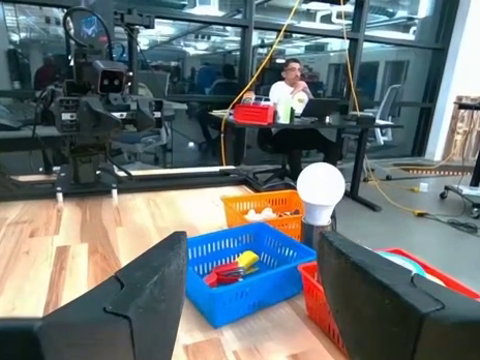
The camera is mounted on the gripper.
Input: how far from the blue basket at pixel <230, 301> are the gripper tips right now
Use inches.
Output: 10 in
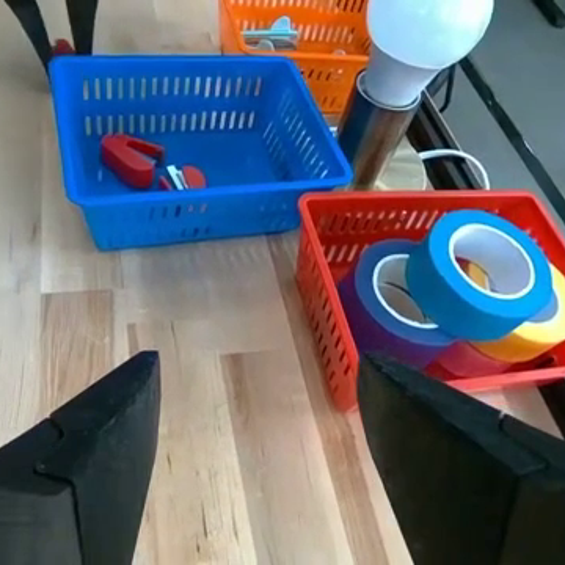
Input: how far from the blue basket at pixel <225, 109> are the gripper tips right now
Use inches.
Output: 11 in
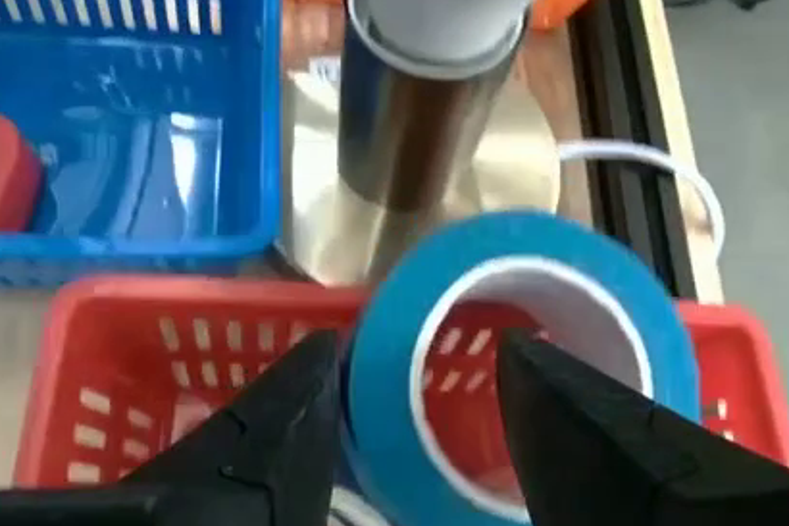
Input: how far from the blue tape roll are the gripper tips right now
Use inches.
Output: 1 in
